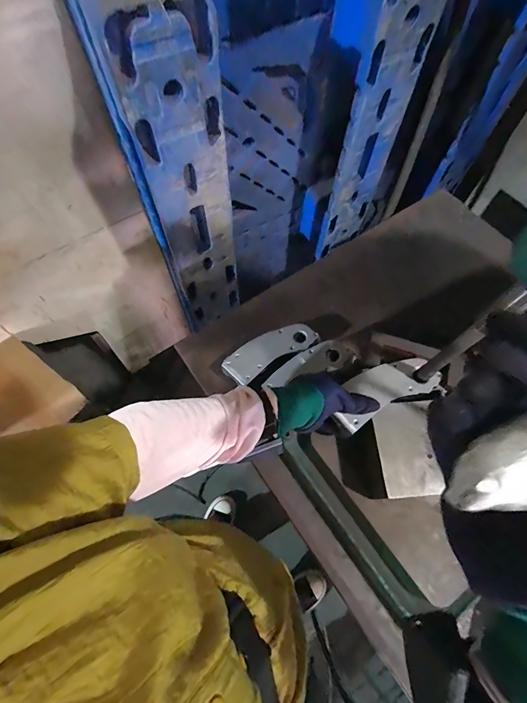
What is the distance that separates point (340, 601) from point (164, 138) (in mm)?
1321

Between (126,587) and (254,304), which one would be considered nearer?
(126,587)

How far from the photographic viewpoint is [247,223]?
0.93 m

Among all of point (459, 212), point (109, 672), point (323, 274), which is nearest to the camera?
point (109, 672)

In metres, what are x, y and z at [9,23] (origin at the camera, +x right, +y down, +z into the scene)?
(-0.332, -0.430, 0.462)

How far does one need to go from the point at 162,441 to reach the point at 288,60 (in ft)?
2.33

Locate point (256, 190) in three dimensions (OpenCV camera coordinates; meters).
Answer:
(-0.016, -0.395, 0.857)

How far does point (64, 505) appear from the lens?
0.26 meters

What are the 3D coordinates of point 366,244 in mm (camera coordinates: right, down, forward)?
(234, -242, 783)

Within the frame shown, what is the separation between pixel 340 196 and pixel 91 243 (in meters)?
0.59

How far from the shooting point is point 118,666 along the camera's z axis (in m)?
0.18

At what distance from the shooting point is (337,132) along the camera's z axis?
0.84 metres

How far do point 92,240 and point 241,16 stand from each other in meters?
0.51

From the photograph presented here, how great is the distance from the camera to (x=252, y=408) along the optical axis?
41.2 cm

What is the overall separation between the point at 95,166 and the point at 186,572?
27.57 inches

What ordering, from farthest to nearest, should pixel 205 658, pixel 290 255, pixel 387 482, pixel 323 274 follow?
pixel 290 255 > pixel 323 274 > pixel 387 482 > pixel 205 658

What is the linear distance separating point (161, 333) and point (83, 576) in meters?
1.10

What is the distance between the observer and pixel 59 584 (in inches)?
7.44

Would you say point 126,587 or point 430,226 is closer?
point 126,587

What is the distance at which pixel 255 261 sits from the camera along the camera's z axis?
1.09 m

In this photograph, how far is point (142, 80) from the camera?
440 mm

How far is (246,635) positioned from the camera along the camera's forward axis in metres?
0.31
